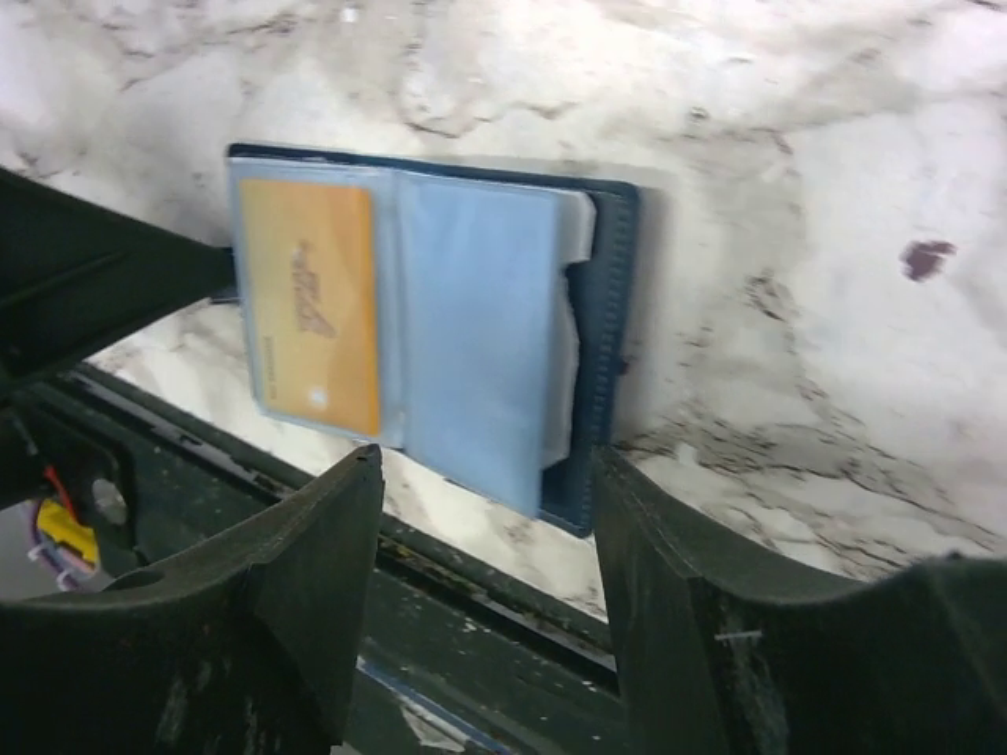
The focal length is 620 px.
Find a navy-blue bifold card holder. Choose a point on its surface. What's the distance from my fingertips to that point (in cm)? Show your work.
Where the fingertips would meet: pixel (484, 463), depth ≈ 14.9 cm
Navy-blue bifold card holder: pixel (477, 321), depth ≈ 17.7 cm
Forward = object depth − fingertip depth = 17.7 − 14.9 = 2.8 cm
Right of the fingertips ≈ -0.3 cm
Down from the fingertips ≈ -3.7 cm
Total distance = √(forward² + right² + down²) = √(2.8² + (-0.3)² + (-3.7)²) = 4.6 cm
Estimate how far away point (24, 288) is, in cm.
17.7
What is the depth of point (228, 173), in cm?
21.3
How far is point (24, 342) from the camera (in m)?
0.182
